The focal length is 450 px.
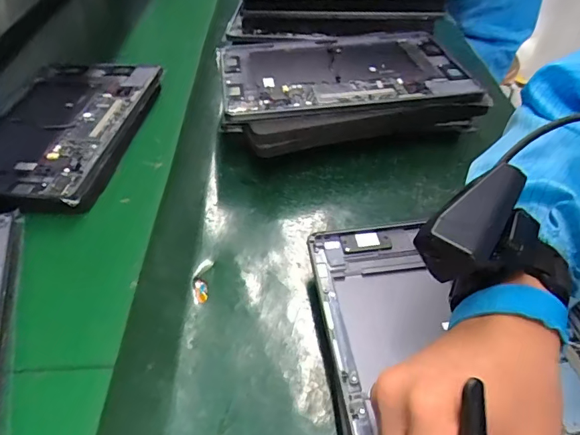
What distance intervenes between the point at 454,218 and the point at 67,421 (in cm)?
26.5

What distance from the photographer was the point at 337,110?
16.93 inches

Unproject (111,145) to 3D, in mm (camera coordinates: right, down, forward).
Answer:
(-184, -74, 468)

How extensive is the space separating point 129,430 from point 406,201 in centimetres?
28.9

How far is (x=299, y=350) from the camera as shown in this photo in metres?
0.314

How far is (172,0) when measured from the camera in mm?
1081

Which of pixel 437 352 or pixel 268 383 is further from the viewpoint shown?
pixel 268 383

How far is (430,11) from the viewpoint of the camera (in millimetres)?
550

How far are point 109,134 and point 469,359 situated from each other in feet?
1.350

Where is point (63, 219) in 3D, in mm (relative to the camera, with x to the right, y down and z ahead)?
(-215, 2, 431)

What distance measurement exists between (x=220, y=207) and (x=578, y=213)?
0.276 meters

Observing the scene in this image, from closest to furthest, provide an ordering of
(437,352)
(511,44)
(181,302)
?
1. (437,352)
2. (181,302)
3. (511,44)

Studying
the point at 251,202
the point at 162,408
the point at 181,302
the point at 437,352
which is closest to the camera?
the point at 437,352

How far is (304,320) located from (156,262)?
0.132m

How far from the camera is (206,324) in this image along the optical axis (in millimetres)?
325

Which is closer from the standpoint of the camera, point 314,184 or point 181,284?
point 181,284

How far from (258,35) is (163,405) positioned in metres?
0.452

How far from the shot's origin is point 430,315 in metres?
0.302

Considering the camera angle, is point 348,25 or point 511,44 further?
point 511,44

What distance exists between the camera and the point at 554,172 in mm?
277

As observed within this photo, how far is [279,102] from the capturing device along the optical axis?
0.441m

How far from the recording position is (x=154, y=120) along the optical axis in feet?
1.841

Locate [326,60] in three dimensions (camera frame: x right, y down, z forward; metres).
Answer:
(0.042, -0.181, 0.522)
